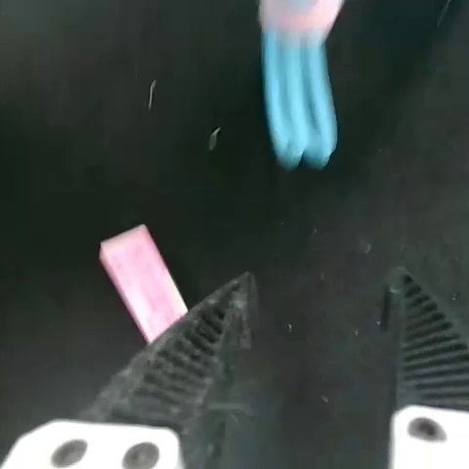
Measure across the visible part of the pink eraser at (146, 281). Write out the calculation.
Physical size ≈ 1.9 cm
Endpoints: (119, 295), (168, 271)
Size in the image = √((168 − 119)² + (295 − 271)²) = 55 px
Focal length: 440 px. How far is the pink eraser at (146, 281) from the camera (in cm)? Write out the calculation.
Depth = focal length × physical size ÷ size in the image = 440 × 1.9 ÷ 55 = 15.2 cm
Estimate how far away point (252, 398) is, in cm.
17.5
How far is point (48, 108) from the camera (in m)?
0.159
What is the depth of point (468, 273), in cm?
20.3
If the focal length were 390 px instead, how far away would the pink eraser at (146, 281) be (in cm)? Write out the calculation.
Depth = focal length × physical size ÷ size in the image = 390 × 1.9 ÷ 55 = 13.5 cm
